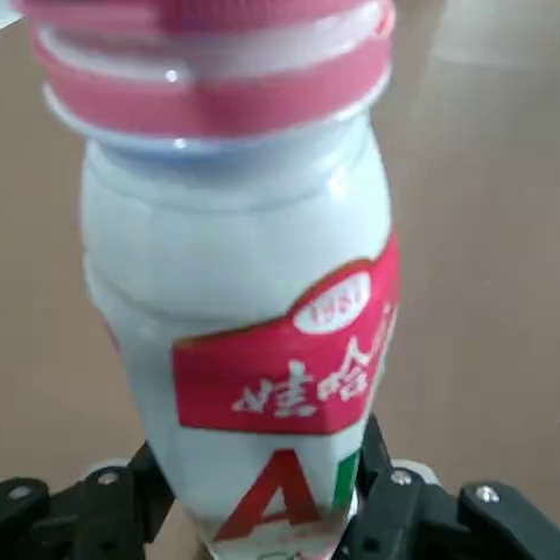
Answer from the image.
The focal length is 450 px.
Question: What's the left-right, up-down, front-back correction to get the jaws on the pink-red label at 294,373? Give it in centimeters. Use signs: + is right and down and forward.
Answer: [0.9, -4.9, -8.5]

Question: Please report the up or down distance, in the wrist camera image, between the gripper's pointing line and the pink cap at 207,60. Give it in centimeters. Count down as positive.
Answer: -8.7

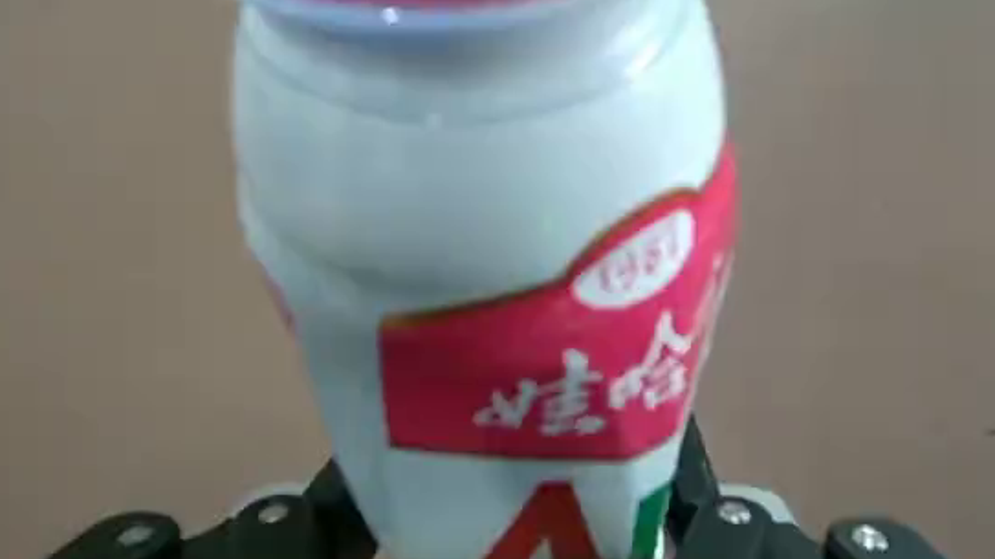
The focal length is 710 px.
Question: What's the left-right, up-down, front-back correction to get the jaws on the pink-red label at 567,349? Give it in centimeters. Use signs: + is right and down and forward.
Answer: [1.0, -5.0, -8.6]

